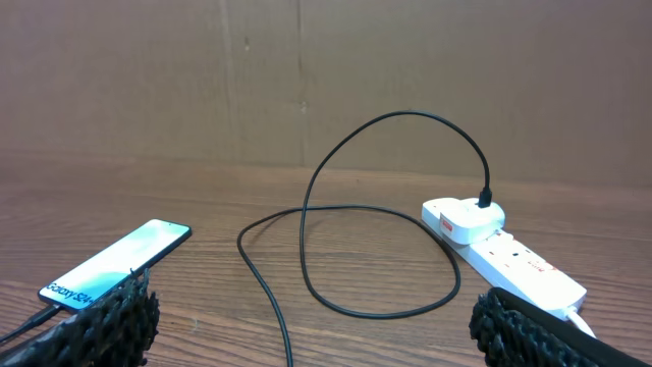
Prompt: Which way must you shift to be aligned with the phone: left or right?
Response: left

Prompt: How far forward, along the gripper's axis, is the phone from the tips of the jaws?
Response: approx. 9.6 inches

